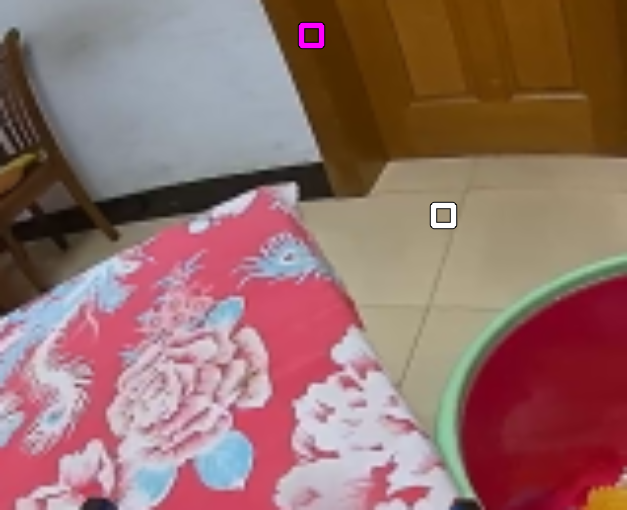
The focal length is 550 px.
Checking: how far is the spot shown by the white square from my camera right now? around 1417mm
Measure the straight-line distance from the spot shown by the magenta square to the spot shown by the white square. around 596mm
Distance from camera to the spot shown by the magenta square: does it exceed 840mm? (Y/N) Y
